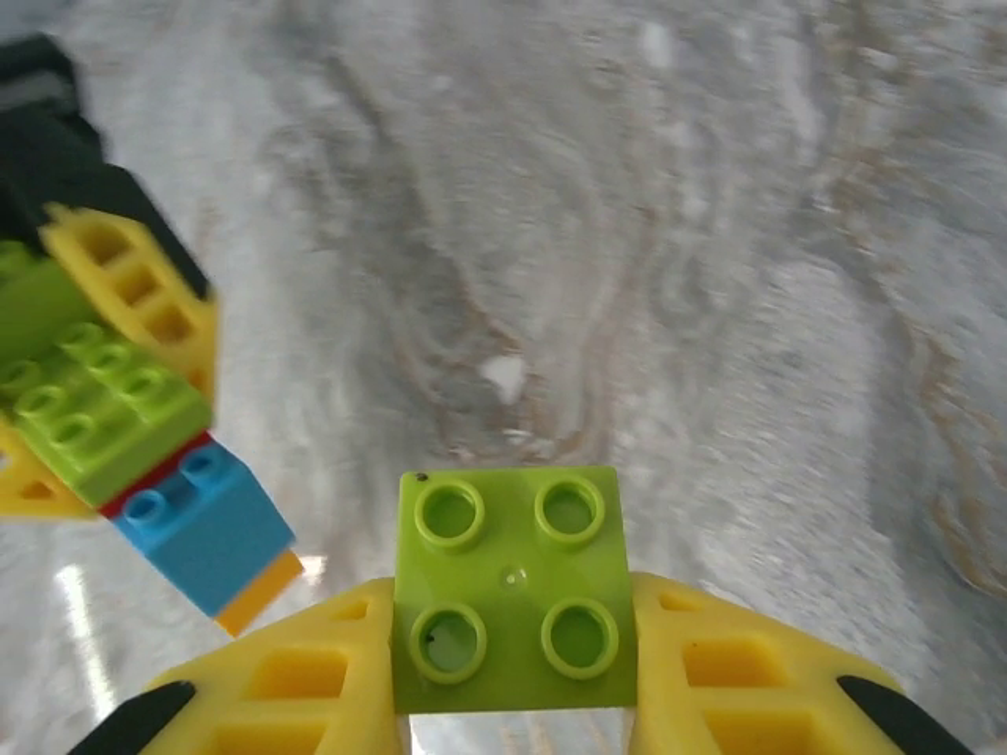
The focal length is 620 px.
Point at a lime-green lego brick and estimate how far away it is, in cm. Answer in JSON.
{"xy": [512, 574], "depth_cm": 8.1}
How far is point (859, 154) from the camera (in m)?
0.241
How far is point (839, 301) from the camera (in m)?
0.224
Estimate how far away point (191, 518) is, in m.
0.152
